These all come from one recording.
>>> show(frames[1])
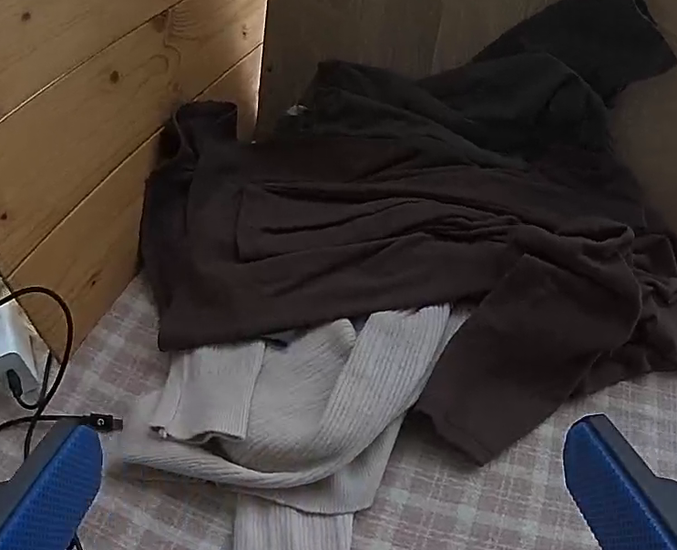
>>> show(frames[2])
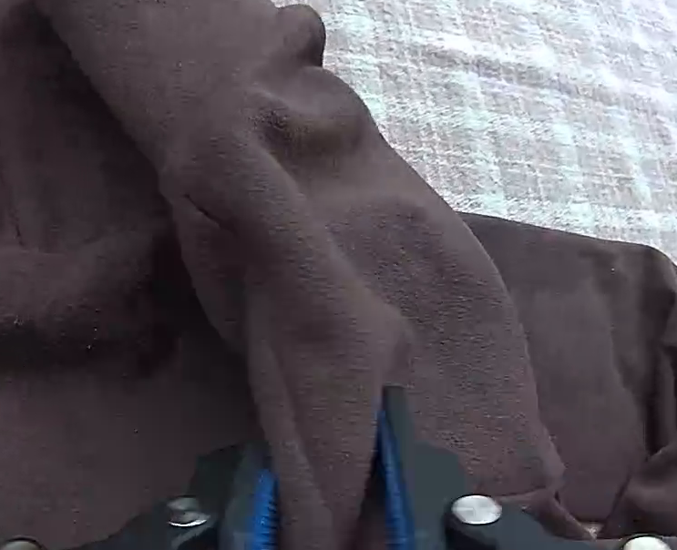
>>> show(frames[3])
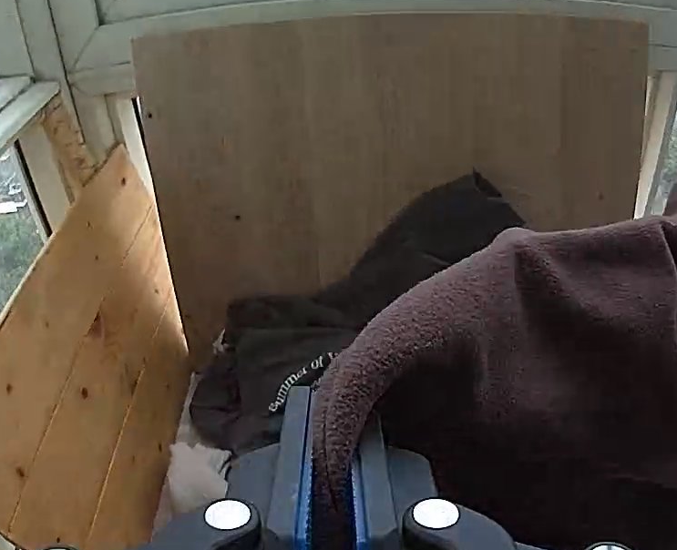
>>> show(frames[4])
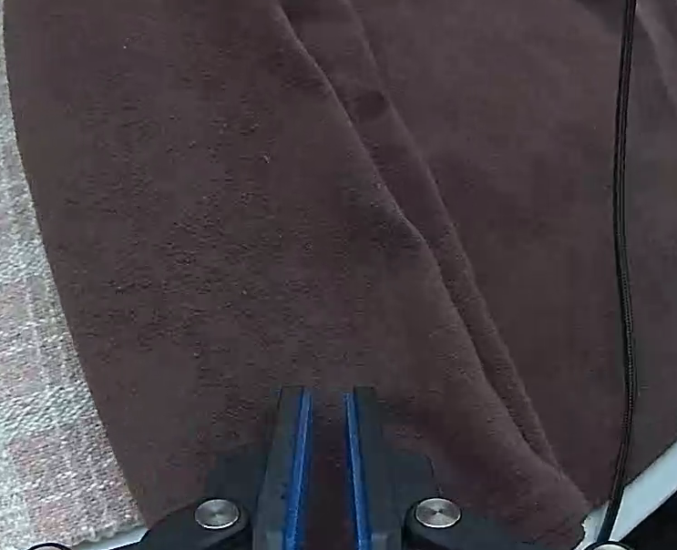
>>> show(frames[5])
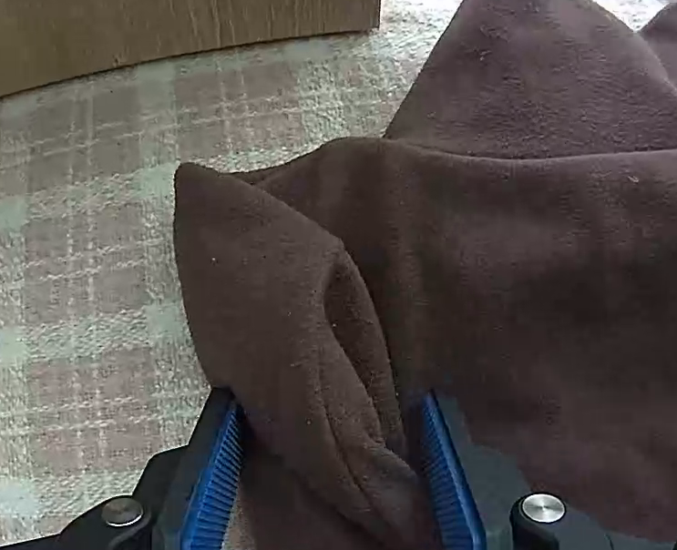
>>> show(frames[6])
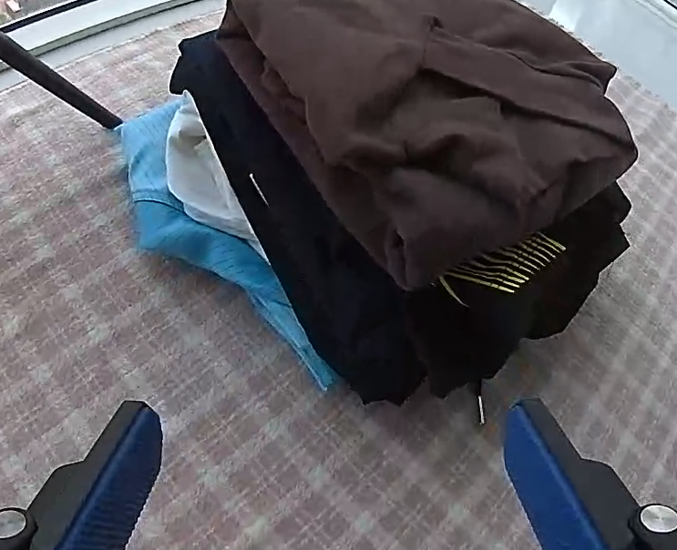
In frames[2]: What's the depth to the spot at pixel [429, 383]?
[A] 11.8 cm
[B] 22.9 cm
[A]
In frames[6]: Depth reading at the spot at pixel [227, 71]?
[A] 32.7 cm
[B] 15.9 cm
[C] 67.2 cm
[A]
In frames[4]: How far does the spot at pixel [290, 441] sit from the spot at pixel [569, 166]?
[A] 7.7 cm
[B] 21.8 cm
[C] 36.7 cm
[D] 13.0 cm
[D]
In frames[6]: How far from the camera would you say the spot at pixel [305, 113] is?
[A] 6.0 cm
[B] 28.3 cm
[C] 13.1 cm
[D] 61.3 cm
[B]
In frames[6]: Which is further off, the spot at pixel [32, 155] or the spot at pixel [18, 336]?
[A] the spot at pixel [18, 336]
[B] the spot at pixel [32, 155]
[B]
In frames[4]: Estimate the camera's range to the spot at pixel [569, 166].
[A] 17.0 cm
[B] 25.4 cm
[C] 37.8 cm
[A]
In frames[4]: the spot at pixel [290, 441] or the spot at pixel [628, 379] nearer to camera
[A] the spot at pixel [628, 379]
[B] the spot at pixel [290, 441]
[B]
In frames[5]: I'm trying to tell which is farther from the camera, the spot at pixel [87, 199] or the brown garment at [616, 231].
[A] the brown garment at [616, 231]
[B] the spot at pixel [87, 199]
[B]
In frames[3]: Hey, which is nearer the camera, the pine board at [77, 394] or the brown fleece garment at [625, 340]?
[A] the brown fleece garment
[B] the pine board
[A]
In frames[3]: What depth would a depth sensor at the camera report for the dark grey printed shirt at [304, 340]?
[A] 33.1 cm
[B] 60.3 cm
[B]
